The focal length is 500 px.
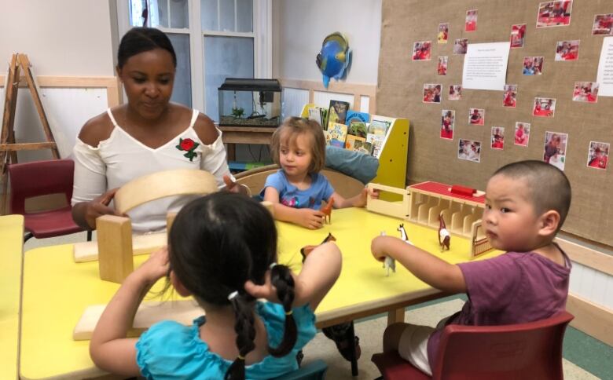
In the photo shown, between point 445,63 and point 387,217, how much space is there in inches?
53.6

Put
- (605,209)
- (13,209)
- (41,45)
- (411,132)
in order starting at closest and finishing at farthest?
(605,209)
(13,209)
(411,132)
(41,45)

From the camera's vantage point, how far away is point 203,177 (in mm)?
1305

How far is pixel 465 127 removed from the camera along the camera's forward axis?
2693 mm

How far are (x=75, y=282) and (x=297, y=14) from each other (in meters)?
3.80

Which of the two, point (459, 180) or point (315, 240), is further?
point (459, 180)

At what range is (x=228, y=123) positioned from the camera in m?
4.33

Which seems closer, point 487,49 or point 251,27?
point 487,49

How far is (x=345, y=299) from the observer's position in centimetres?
113

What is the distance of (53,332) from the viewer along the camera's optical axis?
0.97 metres

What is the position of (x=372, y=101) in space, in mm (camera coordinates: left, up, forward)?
(-458, 609, 3426)

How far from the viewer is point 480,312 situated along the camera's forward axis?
1.11 meters

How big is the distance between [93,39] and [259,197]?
8.99ft

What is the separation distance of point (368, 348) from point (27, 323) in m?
1.51

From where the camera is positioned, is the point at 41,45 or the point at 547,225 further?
the point at 41,45

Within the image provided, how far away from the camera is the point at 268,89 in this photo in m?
4.45

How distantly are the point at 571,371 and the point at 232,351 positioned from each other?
5.75 ft

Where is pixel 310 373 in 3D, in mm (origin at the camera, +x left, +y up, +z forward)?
(-6, -300, 812)

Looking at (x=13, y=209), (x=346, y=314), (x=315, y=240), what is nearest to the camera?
(x=346, y=314)

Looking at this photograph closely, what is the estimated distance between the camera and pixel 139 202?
1.24 metres

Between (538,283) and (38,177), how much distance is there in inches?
92.7

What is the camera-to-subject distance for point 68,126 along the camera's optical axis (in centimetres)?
405

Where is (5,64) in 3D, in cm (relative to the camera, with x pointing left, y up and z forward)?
(230, 96, 379)
